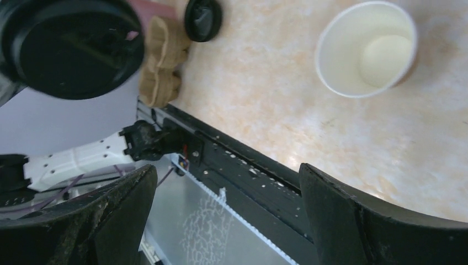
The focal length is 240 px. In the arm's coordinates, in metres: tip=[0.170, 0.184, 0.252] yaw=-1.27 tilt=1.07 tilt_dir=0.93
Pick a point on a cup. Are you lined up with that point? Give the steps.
Cup: at (366, 52)
Spot straight below the gripper: (364, 140)
Offset right in the picture ~ 0.000 m
Offset up in the picture ~ 0.114 m
Picture right, in the arm's axes = (cos(yaw), sin(yaw)) = (cos(-1.27), sin(-1.27)) = (0.296, -0.955)
Picture up, in the arm's axes = (-sin(yaw), cos(yaw)) = (0.955, 0.296)
Move = offset right * picture right + offset up * picture up = 0.000 * (0.296, -0.955) + 0.114 * (0.955, 0.296) = (0.109, 0.034) m
Target = tip + move = (0.170, 0.184) + (0.109, 0.034) = (0.279, 0.218) m
Length of the move = sqrt(0.109**2 + 0.034**2) = 0.114 m
Lined up (within 0.02 m)? 0.114 >= 0.02, so no
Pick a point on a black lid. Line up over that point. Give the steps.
Black lid: at (203, 12)
Spot straight below the gripper: (364, 140)
Offset right in the picture ~ -0.307 m
Offset up in the picture ~ 0.247 m
Picture right, in the arm's axes = (cos(yaw), sin(yaw)) = (cos(-1.27), sin(-1.27)) = (0.296, -0.955)
Picture up, in the arm's axes = (-sin(yaw), cos(yaw)) = (0.955, 0.296)
Move = offset right * picture right + offset up * picture up = -0.307 * (0.296, -0.955) + 0.247 * (0.955, 0.296) = (0.145, 0.366) m
Target = tip + move = (0.170, 0.184) + (0.145, 0.366) = (0.315, 0.550) m
Length of the move = sqrt(0.145**2 + 0.366**2) = 0.394 m
Lined up before the move (within 0.02 m)? 0.394 >= 0.02, so no
